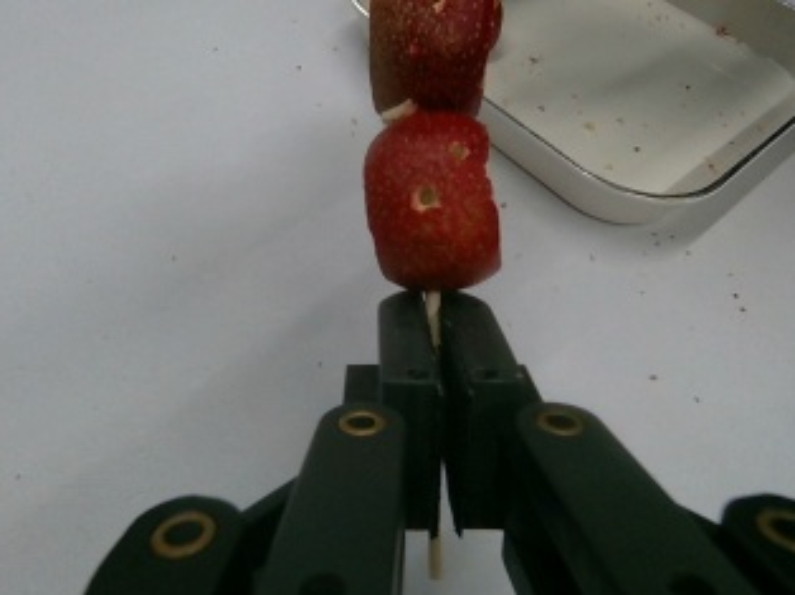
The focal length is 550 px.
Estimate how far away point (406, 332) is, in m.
0.086
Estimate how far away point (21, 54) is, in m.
0.192
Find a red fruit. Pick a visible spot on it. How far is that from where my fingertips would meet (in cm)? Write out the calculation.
Where the fingertips would meet: at (419, 340), depth: about 11.4 cm
Red fruit: at (429, 206), depth: about 7.7 cm
Forward = object depth - fingertip depth = 7.7 - 11.4 = -3.7 cm
Right of the fingertips: about -0.2 cm
Down from the fingertips: about -2.1 cm
Straight-line distance = sqrt(forward^2 + right^2 + down^2) = sqrt((-3.7)^2 + (-0.2)^2 + (-2.1)^2) = 4.3 cm
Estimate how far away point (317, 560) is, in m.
0.049
